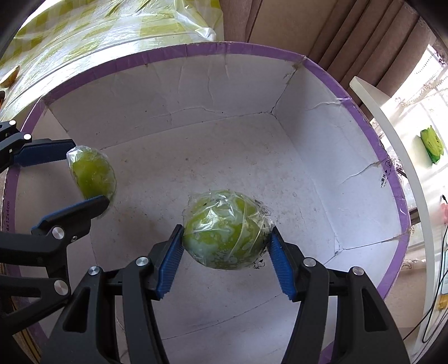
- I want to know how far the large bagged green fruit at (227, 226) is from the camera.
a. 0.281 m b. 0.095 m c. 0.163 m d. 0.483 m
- b
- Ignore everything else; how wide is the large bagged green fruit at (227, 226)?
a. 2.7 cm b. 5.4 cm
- b
